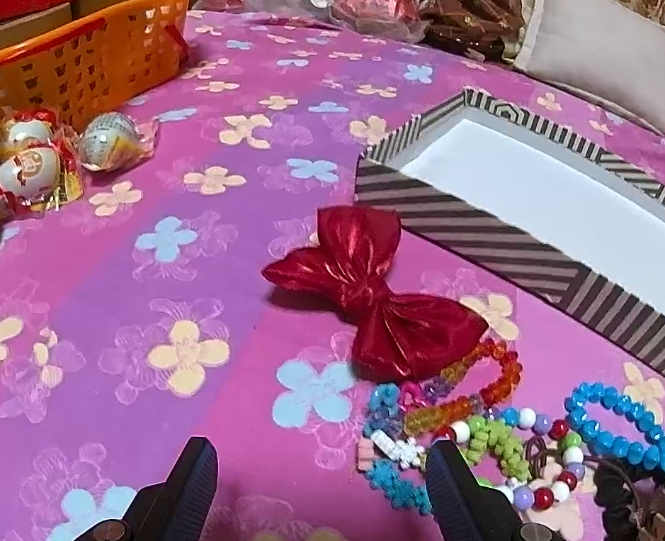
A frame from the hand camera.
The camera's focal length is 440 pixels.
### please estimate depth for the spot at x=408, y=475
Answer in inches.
6.2 in

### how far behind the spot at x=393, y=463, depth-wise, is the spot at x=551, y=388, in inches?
1.4 in

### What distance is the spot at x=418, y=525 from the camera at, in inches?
5.7 in

